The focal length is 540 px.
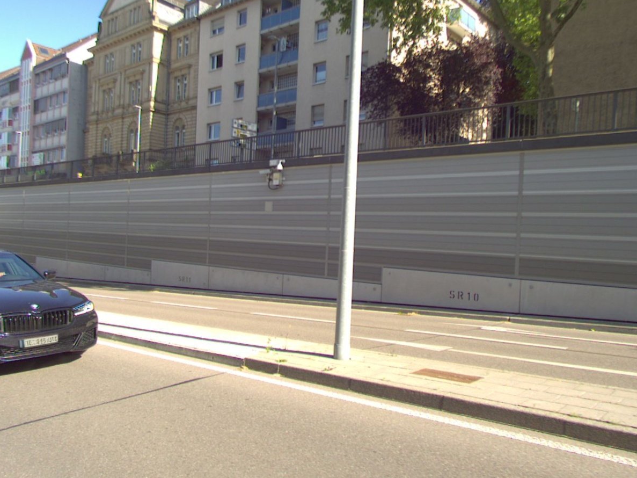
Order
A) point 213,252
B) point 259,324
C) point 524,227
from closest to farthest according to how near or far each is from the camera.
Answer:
point 259,324, point 524,227, point 213,252

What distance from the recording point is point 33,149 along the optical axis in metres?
61.9

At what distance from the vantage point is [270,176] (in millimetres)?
18744

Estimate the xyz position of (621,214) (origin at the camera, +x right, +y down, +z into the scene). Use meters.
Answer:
(6.63, -0.53, 12.03)

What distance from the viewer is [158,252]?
23.0 metres

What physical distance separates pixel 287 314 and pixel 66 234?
65.1 feet

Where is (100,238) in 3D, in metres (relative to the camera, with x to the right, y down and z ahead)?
(-10.89, -0.04, 26.29)

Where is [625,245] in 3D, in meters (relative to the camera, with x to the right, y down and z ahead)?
(6.71, 0.14, 11.99)

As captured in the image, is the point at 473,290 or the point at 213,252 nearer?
the point at 473,290

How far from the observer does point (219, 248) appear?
2044cm

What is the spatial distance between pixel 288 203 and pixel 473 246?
6.70 meters

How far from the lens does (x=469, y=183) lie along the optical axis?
14.2 meters

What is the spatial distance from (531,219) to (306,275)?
7.31 meters

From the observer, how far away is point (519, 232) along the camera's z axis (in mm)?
13403

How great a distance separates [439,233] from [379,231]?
1.94 m

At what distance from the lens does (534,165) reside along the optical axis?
1322cm

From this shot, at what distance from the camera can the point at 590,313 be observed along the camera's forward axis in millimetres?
12303

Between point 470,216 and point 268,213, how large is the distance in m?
7.45

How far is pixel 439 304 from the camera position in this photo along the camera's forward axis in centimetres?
1462

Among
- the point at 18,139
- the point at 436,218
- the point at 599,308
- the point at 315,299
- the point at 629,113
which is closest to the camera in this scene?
the point at 599,308

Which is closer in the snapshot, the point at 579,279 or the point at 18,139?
the point at 579,279

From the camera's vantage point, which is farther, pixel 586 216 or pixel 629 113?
pixel 629 113

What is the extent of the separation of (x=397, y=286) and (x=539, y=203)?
14.5ft
